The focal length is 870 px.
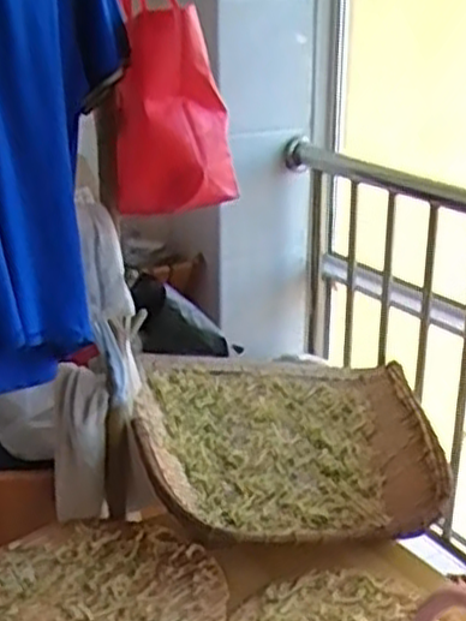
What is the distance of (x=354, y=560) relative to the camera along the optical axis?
1453 mm

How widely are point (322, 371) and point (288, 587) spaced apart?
2.033 feet

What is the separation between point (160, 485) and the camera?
146.8cm

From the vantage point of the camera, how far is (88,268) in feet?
4.771

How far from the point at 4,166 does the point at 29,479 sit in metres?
0.651

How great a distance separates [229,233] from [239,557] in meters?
0.892

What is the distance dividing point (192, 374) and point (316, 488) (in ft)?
1.179

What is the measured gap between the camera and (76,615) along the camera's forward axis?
1.358 metres

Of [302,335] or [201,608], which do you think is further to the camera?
[302,335]

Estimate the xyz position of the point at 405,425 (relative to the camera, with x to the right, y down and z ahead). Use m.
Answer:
(0.347, 0.232, 1.728)

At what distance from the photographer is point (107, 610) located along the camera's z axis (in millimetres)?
1372

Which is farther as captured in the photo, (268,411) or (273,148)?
(273,148)

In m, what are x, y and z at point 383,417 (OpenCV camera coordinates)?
(0.313, 0.222, 1.785)

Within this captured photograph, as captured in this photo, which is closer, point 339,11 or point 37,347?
point 37,347

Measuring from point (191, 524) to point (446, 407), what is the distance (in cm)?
66.1

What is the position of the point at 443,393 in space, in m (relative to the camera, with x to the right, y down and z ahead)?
(0.449, 0.177, 1.838)

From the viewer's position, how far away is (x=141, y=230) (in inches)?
83.79

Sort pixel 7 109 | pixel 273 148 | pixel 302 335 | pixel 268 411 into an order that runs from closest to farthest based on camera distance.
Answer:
pixel 7 109
pixel 268 411
pixel 273 148
pixel 302 335

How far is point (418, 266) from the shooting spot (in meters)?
1.850

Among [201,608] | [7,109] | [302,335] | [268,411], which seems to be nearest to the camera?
[7,109]

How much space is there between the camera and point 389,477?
1655mm

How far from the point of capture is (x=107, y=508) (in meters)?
1.687

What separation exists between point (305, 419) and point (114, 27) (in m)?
0.844
